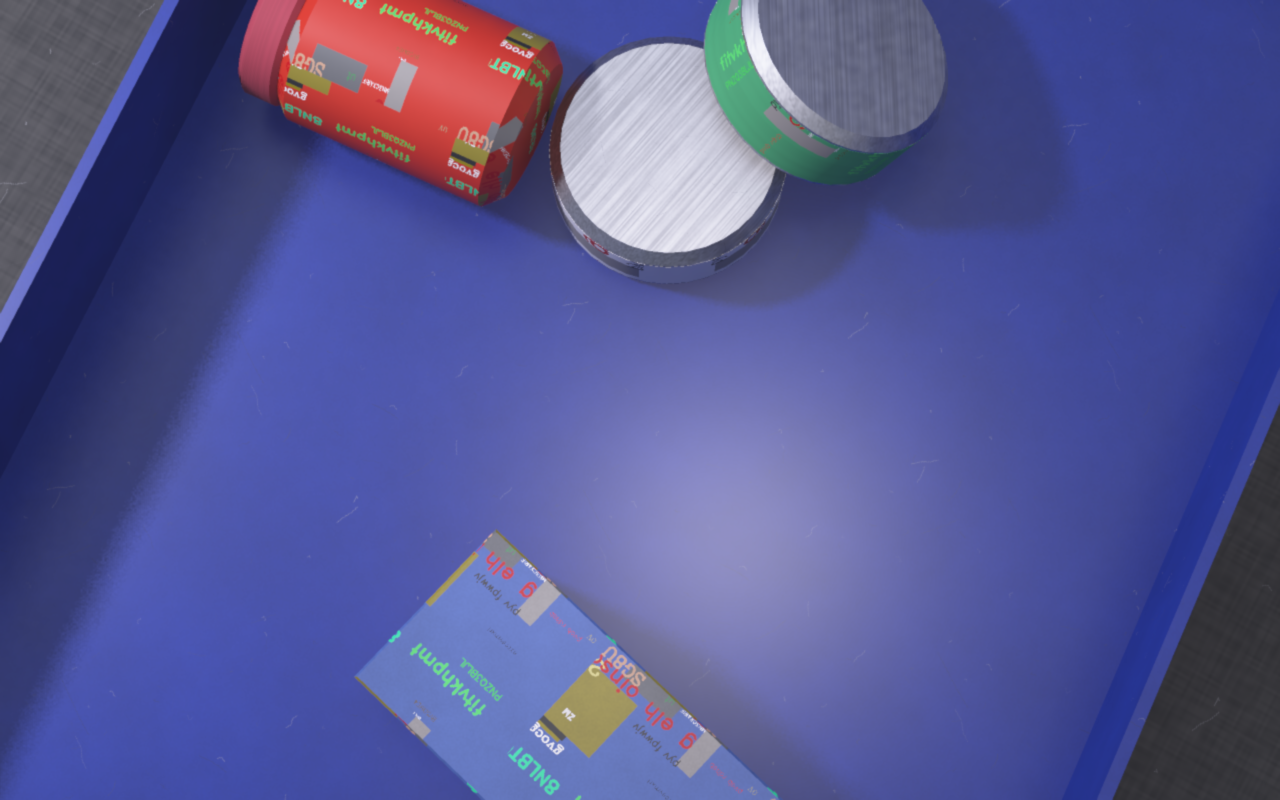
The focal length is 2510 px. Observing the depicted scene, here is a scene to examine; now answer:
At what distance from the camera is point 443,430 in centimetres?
90.5

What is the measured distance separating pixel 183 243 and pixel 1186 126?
372 millimetres

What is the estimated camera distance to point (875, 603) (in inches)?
35.22

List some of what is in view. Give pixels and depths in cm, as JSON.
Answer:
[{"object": "can", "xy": [657, 166], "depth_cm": 88.8}]

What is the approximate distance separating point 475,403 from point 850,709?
0.173m

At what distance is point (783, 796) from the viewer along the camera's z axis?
2.893 ft

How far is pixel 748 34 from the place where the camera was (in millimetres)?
857

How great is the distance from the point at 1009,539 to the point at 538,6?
263 mm

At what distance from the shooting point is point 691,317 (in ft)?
2.997

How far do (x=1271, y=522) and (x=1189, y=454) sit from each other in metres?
0.038

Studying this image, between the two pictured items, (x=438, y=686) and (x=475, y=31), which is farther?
(x=475, y=31)

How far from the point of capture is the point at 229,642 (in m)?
0.891

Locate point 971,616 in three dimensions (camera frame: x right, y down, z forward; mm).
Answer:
(118, 77, 894)

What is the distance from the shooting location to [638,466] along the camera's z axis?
0.903 meters

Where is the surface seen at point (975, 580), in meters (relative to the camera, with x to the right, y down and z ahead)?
(0.120, 0.064, 0.896)

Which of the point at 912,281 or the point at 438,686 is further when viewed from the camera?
the point at 912,281

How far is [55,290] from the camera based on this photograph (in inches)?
34.20
